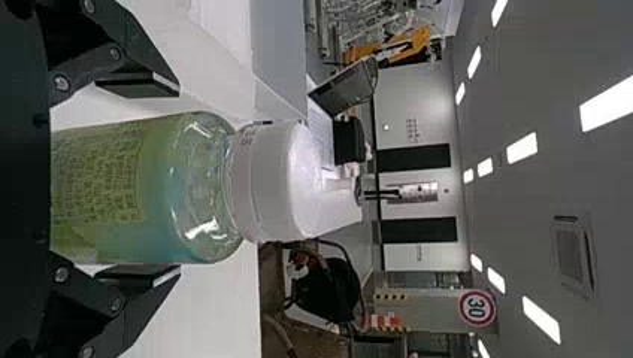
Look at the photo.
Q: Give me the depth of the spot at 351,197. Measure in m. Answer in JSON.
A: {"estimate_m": 1.82}
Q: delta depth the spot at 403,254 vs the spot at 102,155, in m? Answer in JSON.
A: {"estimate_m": 6.86}
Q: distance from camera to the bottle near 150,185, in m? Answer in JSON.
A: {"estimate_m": 0.09}
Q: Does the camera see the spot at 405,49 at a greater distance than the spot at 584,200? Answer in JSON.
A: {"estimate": true}
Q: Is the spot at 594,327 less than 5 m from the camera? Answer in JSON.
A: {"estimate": true}
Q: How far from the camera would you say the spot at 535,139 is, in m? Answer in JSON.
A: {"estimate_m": 3.98}
